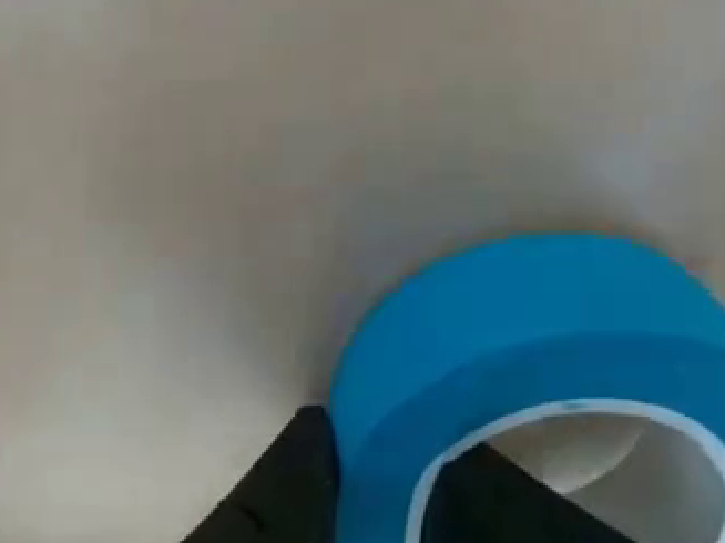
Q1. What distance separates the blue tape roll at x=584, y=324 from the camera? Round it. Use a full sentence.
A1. From the viewpoint of this photo, the blue tape roll at x=584, y=324 is 8 cm away.

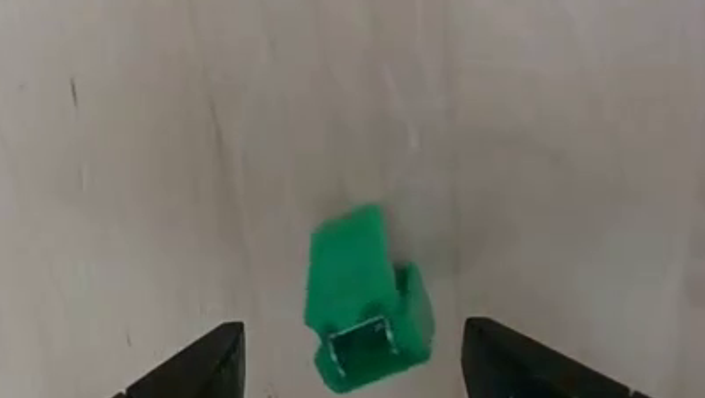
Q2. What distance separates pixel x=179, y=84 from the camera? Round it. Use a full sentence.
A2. From the viewpoint of this photo, pixel x=179, y=84 is 11 cm away.

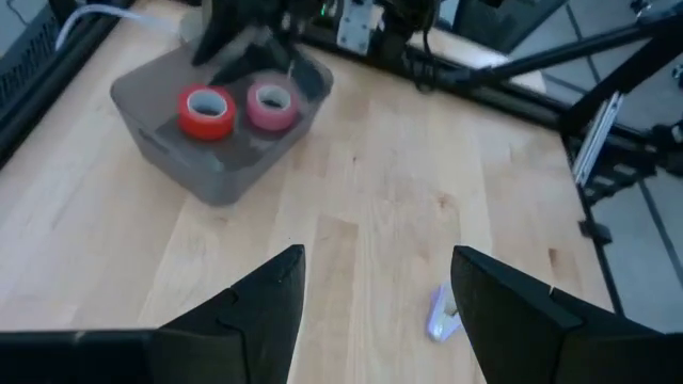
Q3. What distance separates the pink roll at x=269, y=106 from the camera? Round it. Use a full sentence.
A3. From the viewpoint of this photo, the pink roll at x=269, y=106 is 42 cm away.

